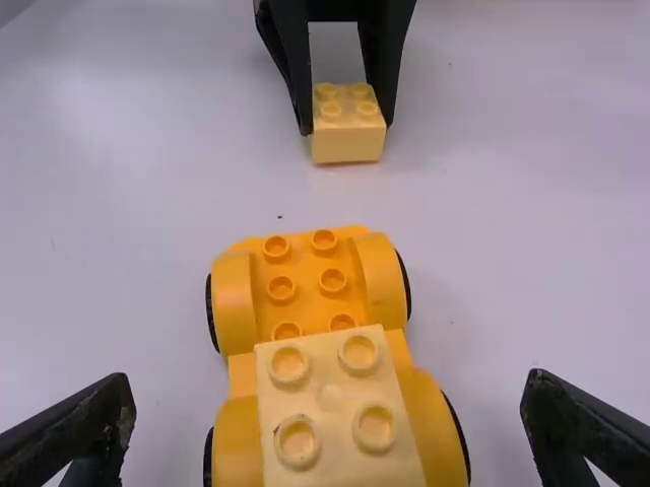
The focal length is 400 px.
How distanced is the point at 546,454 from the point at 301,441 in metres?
0.053

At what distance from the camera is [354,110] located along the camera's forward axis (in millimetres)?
180

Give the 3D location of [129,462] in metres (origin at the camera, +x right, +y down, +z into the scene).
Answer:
(-0.057, 0.062, 0.115)

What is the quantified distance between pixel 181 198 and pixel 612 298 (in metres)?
0.179

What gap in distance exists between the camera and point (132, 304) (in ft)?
0.479

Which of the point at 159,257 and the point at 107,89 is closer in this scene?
the point at 159,257

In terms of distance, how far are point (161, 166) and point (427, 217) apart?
12.7 centimetres

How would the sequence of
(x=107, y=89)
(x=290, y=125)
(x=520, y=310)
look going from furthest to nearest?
1. (x=107, y=89)
2. (x=290, y=125)
3. (x=520, y=310)

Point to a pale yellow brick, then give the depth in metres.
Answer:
(341,406), 0.085 metres

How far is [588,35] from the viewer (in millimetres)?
268

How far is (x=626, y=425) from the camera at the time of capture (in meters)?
0.065

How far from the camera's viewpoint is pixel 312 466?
0.257 feet

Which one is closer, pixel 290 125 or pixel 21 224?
pixel 21 224

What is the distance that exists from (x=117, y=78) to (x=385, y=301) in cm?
22.5

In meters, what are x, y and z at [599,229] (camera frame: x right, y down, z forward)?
(0.114, -0.008, 0.165)

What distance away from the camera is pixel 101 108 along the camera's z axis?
22.2 centimetres

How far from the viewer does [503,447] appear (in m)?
0.116

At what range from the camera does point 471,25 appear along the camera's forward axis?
0.913 ft
